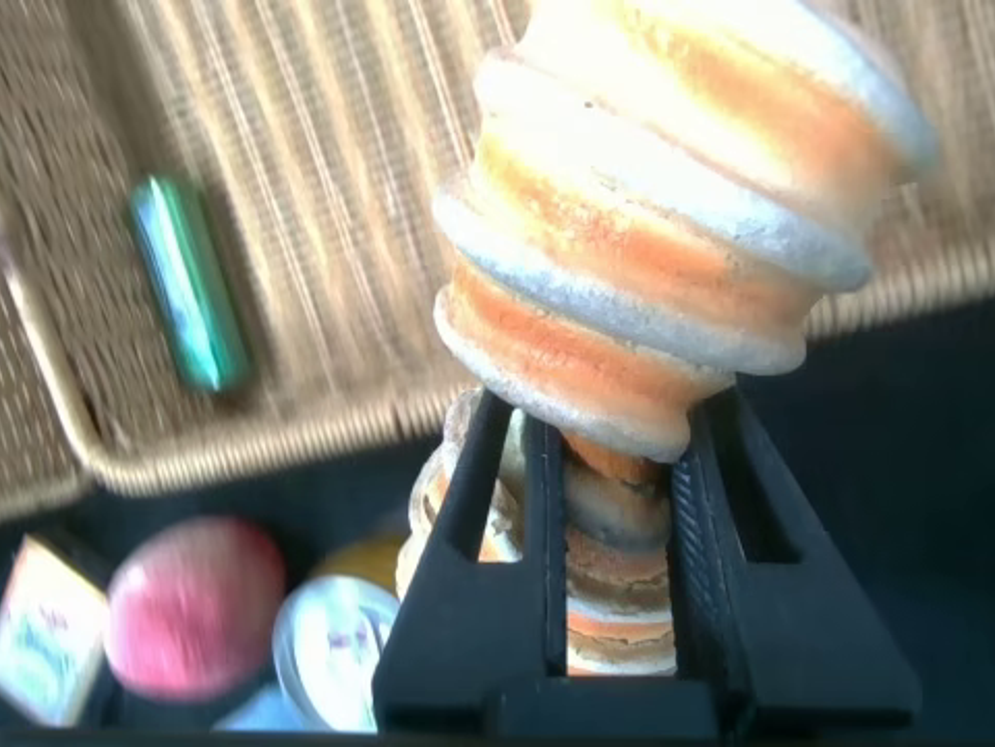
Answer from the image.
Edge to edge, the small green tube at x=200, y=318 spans 28mm.
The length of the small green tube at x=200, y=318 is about 88mm.
